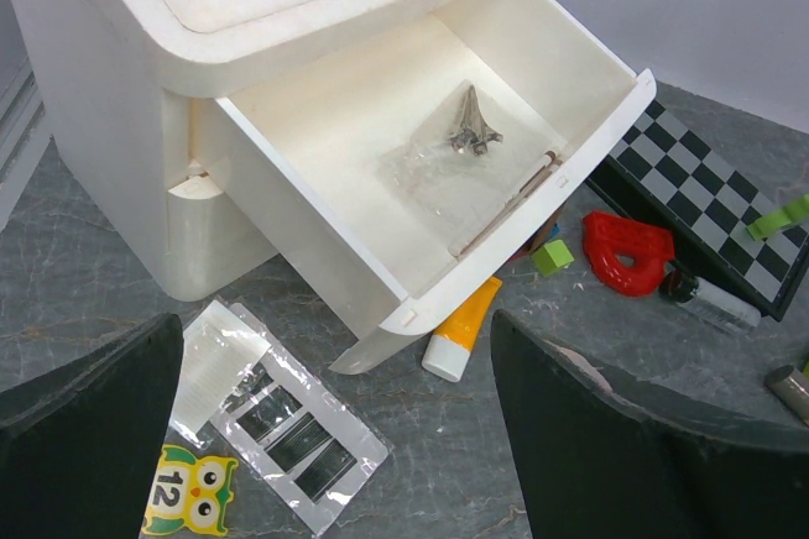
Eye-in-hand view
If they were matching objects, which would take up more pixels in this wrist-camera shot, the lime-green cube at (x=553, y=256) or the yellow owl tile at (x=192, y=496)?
the yellow owl tile

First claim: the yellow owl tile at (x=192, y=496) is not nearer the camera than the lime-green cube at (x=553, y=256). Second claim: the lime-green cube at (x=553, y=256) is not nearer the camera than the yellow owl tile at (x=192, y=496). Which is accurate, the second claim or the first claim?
the second claim

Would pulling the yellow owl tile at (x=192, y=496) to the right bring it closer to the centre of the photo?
yes

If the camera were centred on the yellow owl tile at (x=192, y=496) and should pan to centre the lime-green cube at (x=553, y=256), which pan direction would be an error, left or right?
left

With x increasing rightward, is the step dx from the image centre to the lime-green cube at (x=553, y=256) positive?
yes

